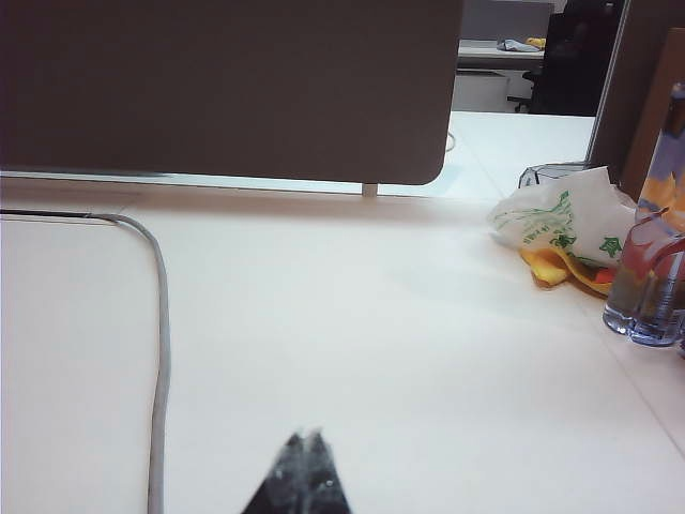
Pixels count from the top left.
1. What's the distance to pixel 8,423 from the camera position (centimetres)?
About 31.4 cm
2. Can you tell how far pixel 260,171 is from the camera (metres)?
About 0.665 m
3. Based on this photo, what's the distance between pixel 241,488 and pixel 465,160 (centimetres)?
About 72.9 cm
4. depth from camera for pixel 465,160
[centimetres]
About 88.0 cm
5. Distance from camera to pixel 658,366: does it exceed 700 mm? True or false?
False
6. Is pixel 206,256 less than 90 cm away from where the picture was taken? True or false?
True
